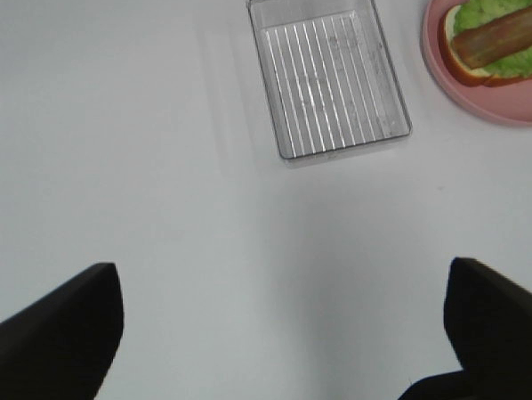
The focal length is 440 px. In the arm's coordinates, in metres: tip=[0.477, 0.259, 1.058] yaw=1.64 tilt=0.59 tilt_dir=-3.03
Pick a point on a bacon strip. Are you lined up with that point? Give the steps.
Bacon strip: at (481, 45)
Spot straight below the gripper: (285, 279)
Gap right in the image ≈ 0.204 m
Gap up in the image ≈ 0.242 m
Image right, in the arm's axes = (cos(yaw), sin(yaw)) = (cos(1.64), sin(1.64)) = (-0.069, 0.998)
Image up, in the arm's axes = (-sin(yaw), cos(yaw)) = (-0.998, -0.069)
Move = gap right × image right + gap up × image up = 0.204 × (-0.069, 0.998) + 0.242 × (-0.998, -0.069) = (-0.256, 0.187) m
Goal = tip + move = (0.477, 0.259) + (-0.256, 0.187) = (0.221, 0.446) m
Length of the move = √((-0.256)² + 0.187²) = 0.317 m
Lined up (within 0.02 m)? 0.317 ≥ 0.02, so no
